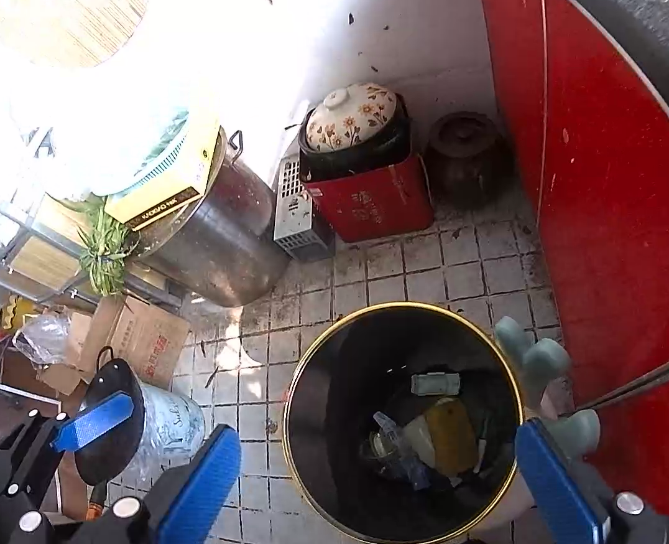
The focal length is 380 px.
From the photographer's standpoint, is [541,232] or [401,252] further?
[401,252]

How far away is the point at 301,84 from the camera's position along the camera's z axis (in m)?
0.90

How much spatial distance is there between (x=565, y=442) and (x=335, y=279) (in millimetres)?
787

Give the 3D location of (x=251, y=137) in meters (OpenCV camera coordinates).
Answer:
(-0.246, -0.395, 1.049)

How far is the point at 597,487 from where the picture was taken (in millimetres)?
63

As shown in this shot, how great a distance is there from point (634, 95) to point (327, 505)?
0.46 meters

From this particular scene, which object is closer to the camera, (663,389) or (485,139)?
(663,389)

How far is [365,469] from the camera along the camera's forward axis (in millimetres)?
483

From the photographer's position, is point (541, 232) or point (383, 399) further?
point (541, 232)

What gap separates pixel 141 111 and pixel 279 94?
0.39 meters

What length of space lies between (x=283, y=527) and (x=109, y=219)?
2.892ft

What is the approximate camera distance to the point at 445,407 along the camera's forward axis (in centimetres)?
52.1

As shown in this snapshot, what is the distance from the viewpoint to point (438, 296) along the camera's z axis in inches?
35.79

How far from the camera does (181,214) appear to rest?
31.98 inches

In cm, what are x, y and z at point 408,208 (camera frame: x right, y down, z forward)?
(17.9, -15.7, 91.7)

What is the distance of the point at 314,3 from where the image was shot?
687 mm

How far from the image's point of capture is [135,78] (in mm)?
799
